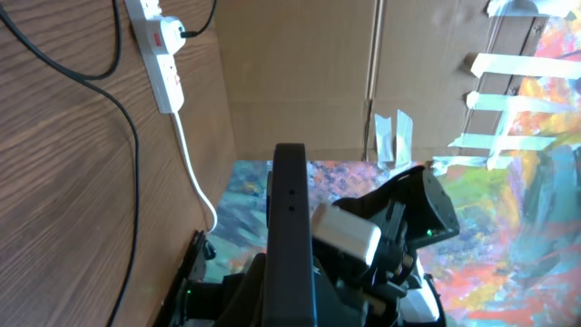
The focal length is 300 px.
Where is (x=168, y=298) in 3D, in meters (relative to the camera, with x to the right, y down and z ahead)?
(-0.221, 0.241, 0.527)

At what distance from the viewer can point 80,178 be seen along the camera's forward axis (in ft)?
1.093

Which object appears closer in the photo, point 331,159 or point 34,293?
point 34,293

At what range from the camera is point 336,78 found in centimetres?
86.2

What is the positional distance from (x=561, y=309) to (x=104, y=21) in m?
1.971

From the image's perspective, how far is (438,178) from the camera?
3.354ft

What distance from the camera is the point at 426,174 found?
0.832 feet

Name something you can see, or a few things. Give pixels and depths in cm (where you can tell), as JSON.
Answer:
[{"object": "socket", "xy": [162, 54], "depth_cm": 44.0}, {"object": "thick white cord", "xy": [192, 174]}]

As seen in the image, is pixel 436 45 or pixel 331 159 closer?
pixel 436 45

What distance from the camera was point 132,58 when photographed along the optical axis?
431 millimetres

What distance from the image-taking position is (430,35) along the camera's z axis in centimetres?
78.6

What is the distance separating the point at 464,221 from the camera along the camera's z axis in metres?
1.117

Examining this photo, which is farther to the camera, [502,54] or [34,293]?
[502,54]

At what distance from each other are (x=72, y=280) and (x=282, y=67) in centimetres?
70.6

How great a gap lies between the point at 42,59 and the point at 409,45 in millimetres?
800

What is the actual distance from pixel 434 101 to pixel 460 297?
1.006 meters

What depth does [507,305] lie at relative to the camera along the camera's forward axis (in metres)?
1.366

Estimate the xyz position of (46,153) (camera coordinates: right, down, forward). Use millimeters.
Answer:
(-244, -10, 291)
